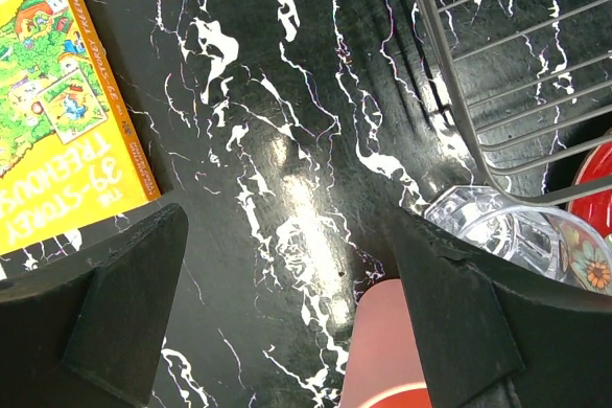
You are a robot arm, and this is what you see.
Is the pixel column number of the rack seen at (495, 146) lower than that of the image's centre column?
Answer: no
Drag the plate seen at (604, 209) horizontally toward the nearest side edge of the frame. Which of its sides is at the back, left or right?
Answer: left
